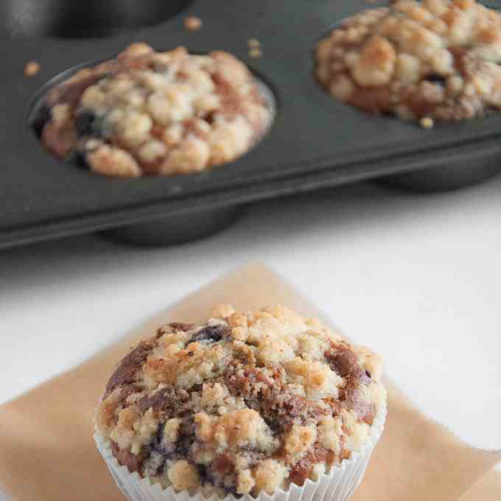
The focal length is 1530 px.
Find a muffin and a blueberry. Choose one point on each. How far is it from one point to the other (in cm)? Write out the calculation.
Muffin: pixel (242, 407), depth ≈ 35.7 cm
Blueberry: pixel (210, 333), depth ≈ 37.9 cm
Offset in the image plane ≈ 1.8 cm
Depth offset = 37.9 − 35.7 = 2.2 cm
Distance = √(offset in the image plane² + depth offset²) = √(1.8² + 2.2²) = 2.8 cm
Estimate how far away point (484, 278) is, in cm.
47.3
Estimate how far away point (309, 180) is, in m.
0.469
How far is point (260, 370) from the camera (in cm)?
36.4
